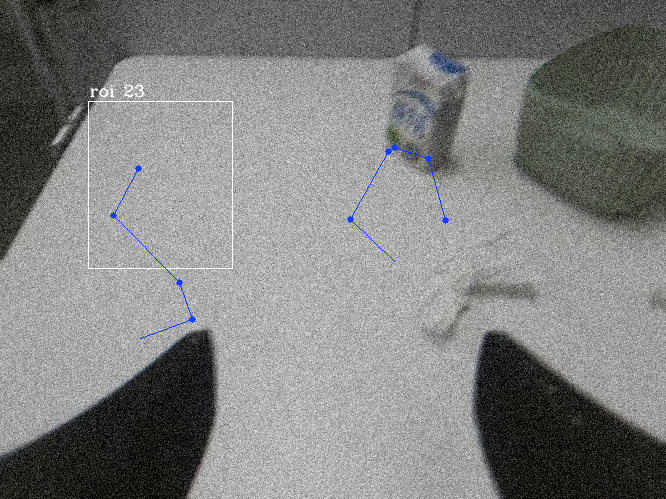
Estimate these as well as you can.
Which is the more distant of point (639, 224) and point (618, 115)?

point (618, 115)

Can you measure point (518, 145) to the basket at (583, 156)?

79 millimetres

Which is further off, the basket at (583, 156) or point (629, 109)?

point (629, 109)

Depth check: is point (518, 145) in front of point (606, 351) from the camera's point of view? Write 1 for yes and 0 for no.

0

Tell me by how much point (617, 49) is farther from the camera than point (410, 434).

205 millimetres

